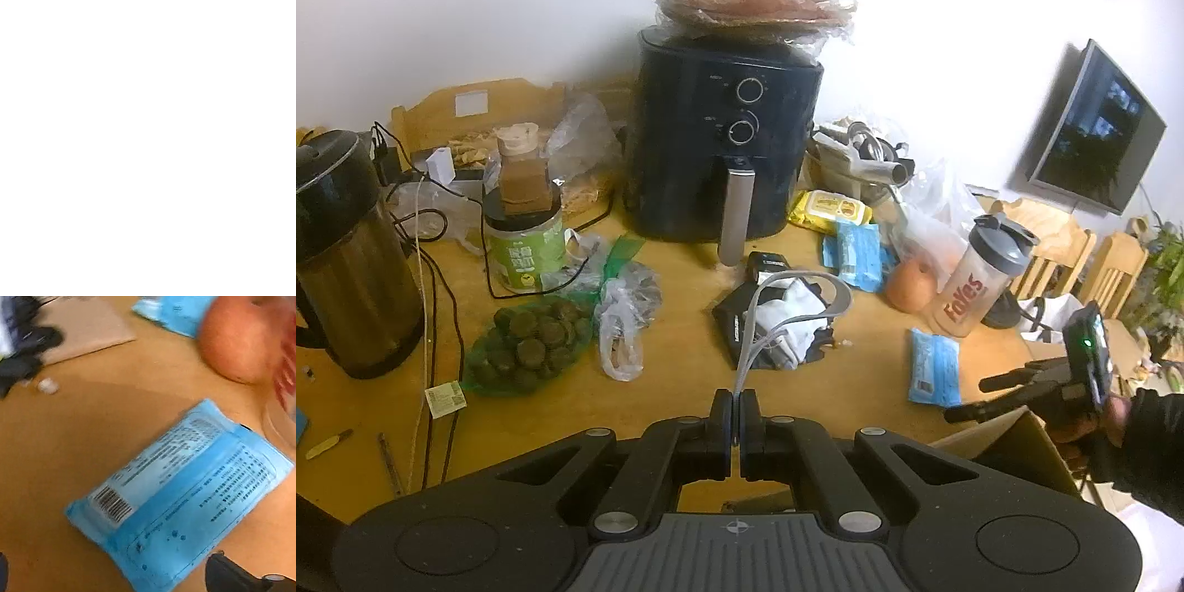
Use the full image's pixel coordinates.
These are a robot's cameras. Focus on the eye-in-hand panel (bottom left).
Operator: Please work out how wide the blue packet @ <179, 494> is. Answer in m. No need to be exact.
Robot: The blue packet @ <179, 494> has a width of 0.07 m.
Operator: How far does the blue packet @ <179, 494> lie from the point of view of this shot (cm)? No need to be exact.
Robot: The blue packet @ <179, 494> lies at roughly 19 cm from the camera.
